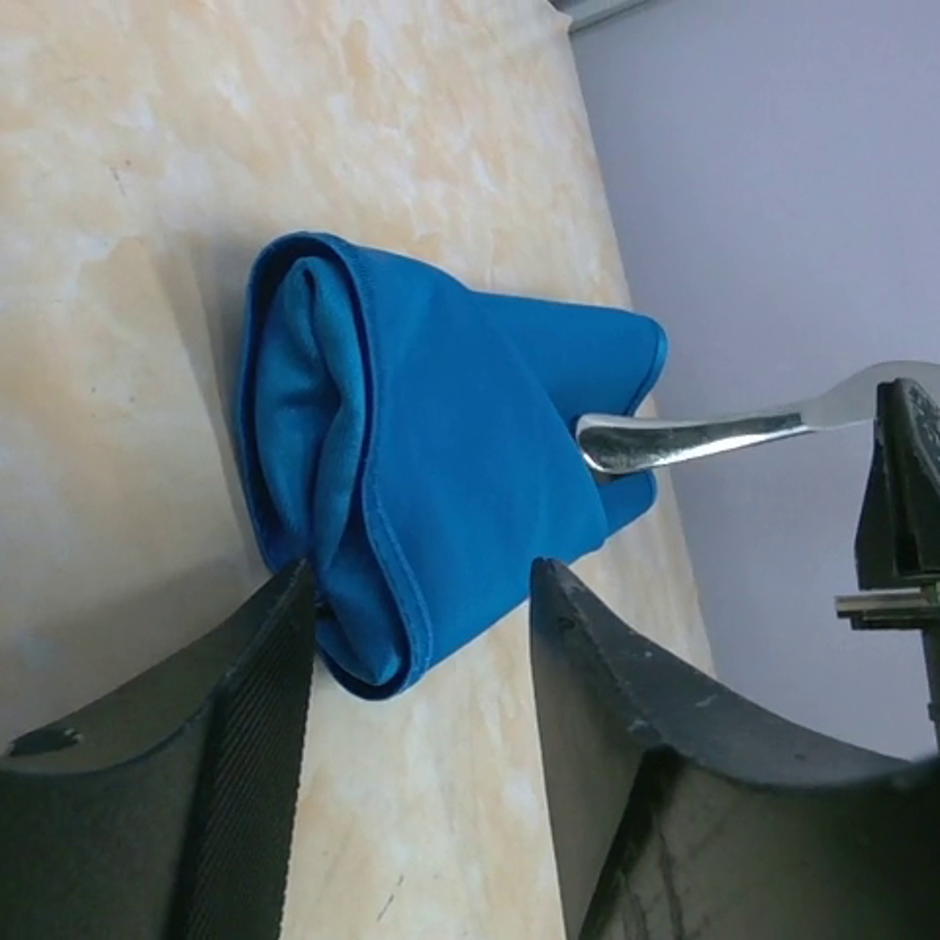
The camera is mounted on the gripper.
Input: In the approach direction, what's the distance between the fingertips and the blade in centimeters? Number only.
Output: 15.6
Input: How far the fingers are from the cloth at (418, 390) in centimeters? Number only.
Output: 4.3
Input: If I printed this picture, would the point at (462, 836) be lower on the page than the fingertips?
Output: yes
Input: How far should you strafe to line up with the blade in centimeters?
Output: 16.9 to the right
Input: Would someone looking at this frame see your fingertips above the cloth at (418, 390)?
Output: no
